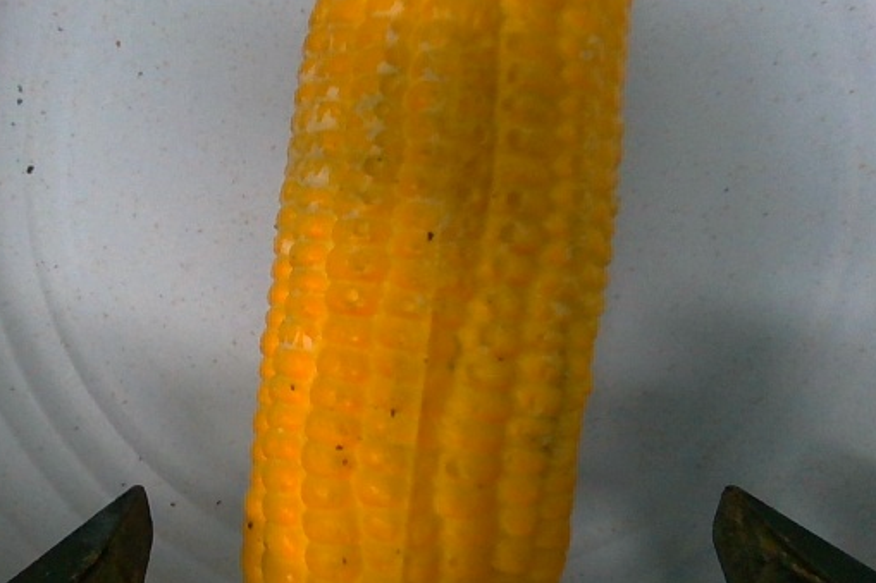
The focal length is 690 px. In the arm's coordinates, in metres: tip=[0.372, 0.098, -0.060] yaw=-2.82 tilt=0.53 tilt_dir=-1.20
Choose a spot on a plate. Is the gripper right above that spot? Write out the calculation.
Plate: at (50, 110)
Going straight down, the gripper lands at: (417, 503)
Error right in the image ~ -0.068 m
Error up in the image ~ 0.067 m
Image right, in the arm's axes = (cos(yaw), sin(yaw)) = (cos(-2.82), sin(-2.82)) = (-0.949, -0.316)
Image up, in the arm's axes = (-sin(yaw), cos(yaw)) = (0.316, -0.949)
Move = error right * image right + error up * image up = -0.068 * (-0.949, -0.316) + 0.067 * (0.316, -0.949) = (0.086, -0.042) m
New position = tip + move = (0.372, 0.098) + (0.086, -0.042) = (0.458, 0.056) m
Distance to move = sqrt(0.086**2 + (-0.042)**2) = 0.096 m
Lined up (within 0.02 m)? 0.096 >= 0.02, so no
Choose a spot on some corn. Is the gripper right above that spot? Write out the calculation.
Corn: at (450, 208)
Going straight down, the gripper lands at: (417, 503)
Error right in the image ~ 0.003 m
Error up in the image ~ 0.040 m
Image right, in the arm's axes = (cos(yaw), sin(yaw)) = (cos(-2.82), sin(-2.82)) = (-0.949, -0.316)
Image up, in the arm's axes = (-sin(yaw), cos(yaw)) = (0.316, -0.949)
Move = error right * image right + error up * image up = 0.003 * (-0.949, -0.316) + 0.040 * (0.316, -0.949) = (0.010, -0.039) m
New position = tip + move = (0.372, 0.098) + (0.010, -0.039) = (0.382, 0.059) m
Distance to move = sqrt(0.010**2 + (-0.039)**2) = 0.040 m
Lined up (within 0.02 m)? 0.040 >= 0.02, so no
